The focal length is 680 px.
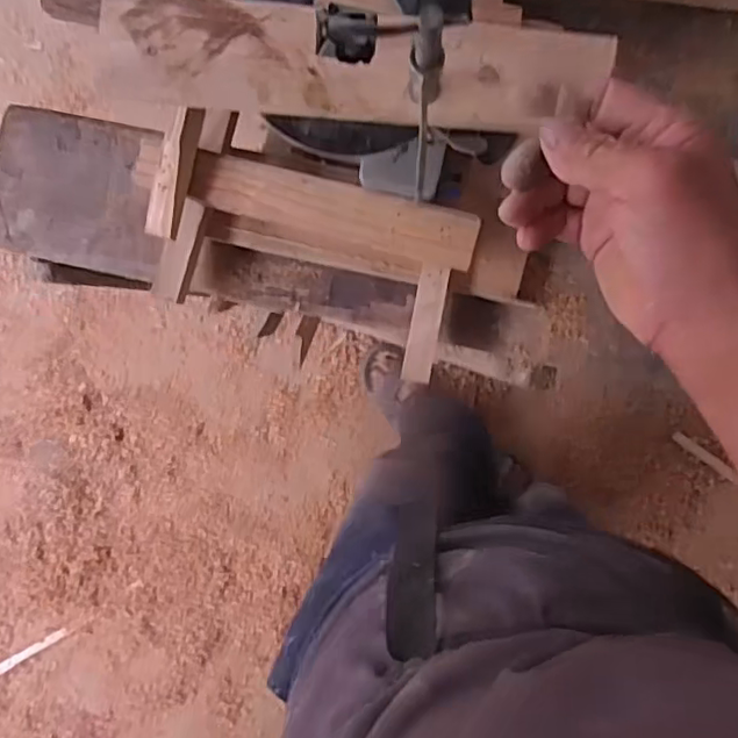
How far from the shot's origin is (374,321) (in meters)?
0.660

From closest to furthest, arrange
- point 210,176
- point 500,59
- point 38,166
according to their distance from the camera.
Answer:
1. point 500,59
2. point 210,176
3. point 38,166

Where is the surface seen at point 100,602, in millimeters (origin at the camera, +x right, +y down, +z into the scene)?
(-531, 461, 1350)

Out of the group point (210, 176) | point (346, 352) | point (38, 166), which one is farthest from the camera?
point (346, 352)

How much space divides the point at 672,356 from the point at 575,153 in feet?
0.341

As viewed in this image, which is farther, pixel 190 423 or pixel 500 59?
pixel 190 423

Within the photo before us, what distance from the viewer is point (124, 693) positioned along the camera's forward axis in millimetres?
1367

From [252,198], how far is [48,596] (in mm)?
1129

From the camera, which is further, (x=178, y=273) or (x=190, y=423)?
(x=190, y=423)

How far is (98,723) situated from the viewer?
137.1 cm

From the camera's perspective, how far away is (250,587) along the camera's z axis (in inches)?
52.19

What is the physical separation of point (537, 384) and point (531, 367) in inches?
0.76

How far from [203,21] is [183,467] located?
3.340ft

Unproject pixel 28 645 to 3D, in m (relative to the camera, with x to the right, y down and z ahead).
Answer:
(-0.681, 0.553, 1.367)

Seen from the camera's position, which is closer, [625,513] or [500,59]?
[500,59]

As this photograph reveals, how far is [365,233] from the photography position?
22.73 inches

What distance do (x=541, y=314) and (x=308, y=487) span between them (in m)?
0.776

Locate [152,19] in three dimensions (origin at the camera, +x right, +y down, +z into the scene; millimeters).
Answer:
(-135, -219, 421)

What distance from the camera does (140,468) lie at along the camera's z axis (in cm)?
132.3

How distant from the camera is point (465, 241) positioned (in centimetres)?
57.0

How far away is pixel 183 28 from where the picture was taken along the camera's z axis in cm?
42.0

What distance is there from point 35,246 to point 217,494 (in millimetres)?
740

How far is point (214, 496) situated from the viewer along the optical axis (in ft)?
4.322
